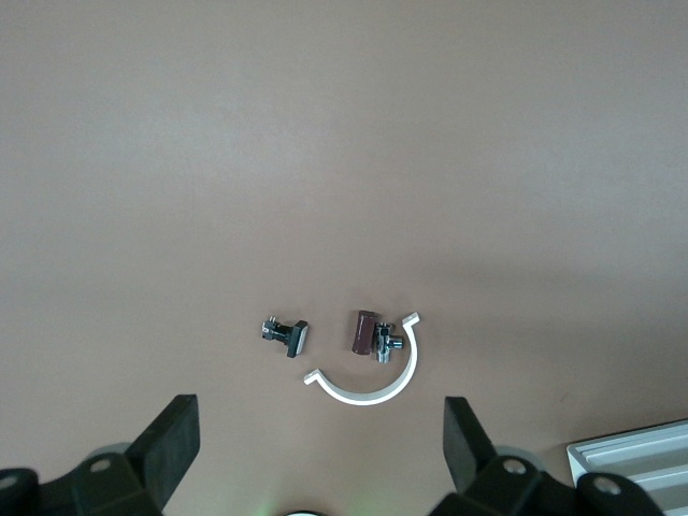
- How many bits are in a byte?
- Eight bits
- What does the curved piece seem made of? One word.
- Plastic
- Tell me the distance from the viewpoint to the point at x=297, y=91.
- About 0.585 meters
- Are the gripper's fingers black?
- Yes, they're black.
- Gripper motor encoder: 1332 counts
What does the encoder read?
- 1332 counts
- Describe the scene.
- A few small parts lie on a plain, pale surface, including a white curved piece, a dark brown piece and two small parts with shiny areas. Two dark gripper fingers reach in from the bottom. Part of a whitish ridged object shows at the lower right.
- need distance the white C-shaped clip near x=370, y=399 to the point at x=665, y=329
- About 0.463 meters
